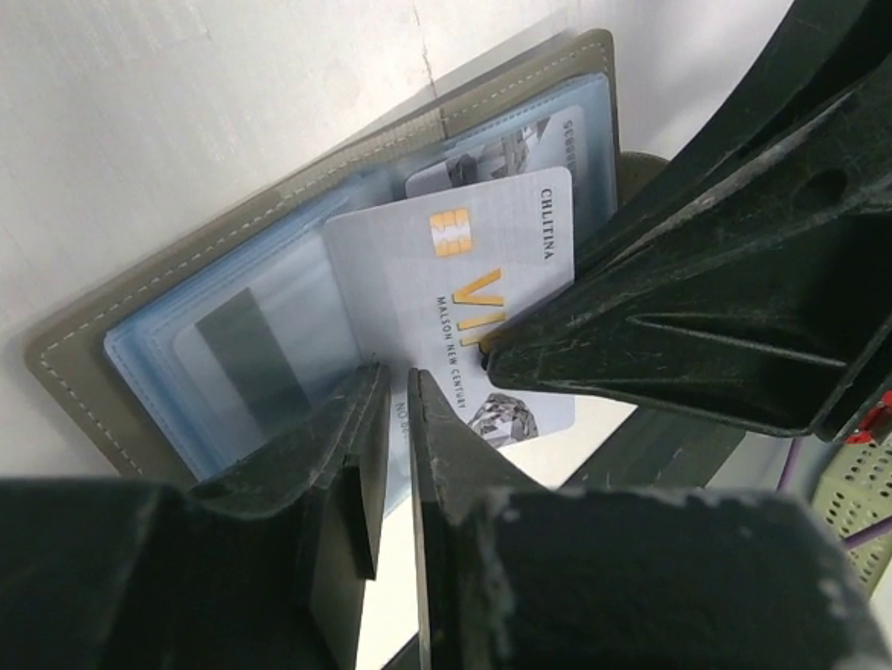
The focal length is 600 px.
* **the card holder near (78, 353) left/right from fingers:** 6.0 cm to the left
